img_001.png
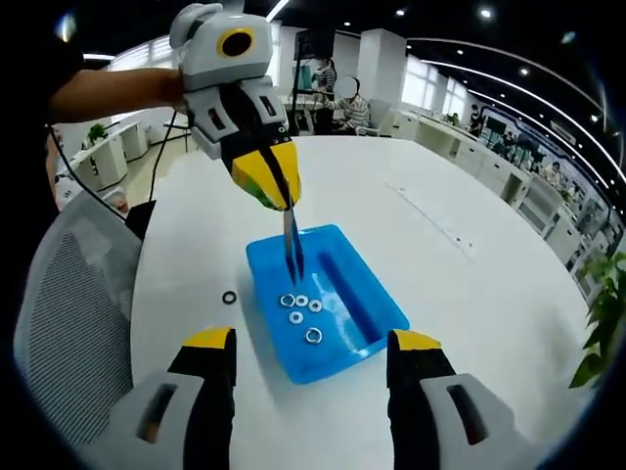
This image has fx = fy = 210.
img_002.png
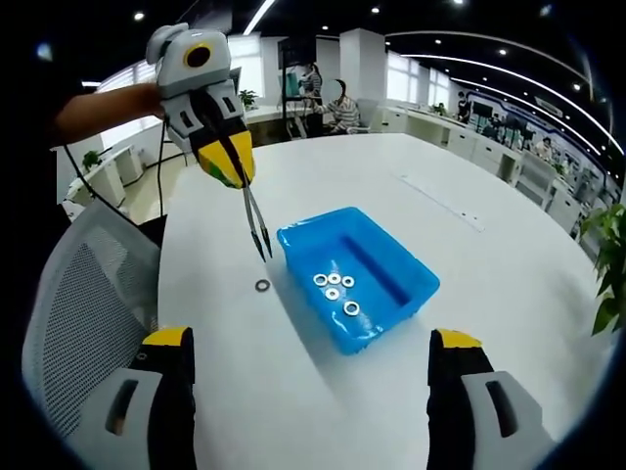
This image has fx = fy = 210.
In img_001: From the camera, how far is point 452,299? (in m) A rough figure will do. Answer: around 0.26 m
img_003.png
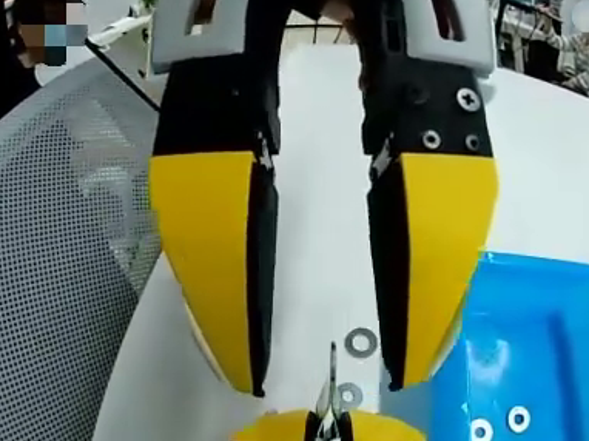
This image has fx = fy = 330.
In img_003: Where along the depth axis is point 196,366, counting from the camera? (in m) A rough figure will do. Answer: around 0.18 m
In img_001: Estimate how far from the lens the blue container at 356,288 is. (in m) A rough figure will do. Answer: around 0.24 m
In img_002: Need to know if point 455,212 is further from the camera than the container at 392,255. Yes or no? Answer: yes
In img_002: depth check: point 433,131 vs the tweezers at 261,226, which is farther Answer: point 433,131
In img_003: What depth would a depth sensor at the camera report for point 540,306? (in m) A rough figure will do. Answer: around 0.16 m
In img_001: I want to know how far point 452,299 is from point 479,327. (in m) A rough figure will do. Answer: around 0.07 m
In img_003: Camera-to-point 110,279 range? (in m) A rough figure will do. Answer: around 0.22 m
